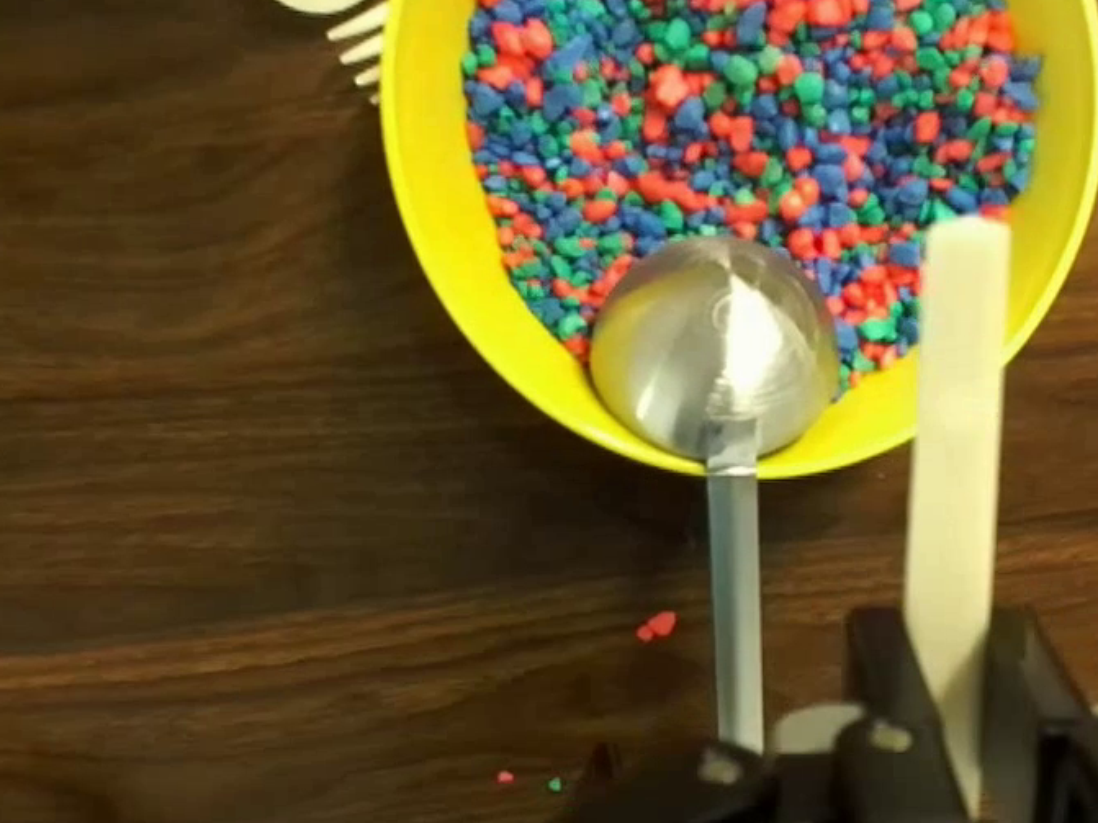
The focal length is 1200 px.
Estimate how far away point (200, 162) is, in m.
0.33
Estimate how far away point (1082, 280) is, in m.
0.37
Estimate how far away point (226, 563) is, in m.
0.35
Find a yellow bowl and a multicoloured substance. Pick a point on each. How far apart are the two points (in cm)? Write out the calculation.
Yellow bowl: at (866, 424), depth ≈ 31.2 cm
Multicoloured substance: at (794, 105), depth ≈ 32.3 cm
Gap across the image ≈ 8.9 cm
Depth gap = 32.3 − 31.2 = 1.1 cm
Straight-line distance = √(gap across the image² + depth gap²) = √(8.9² + 1.1²) = 9.0 cm
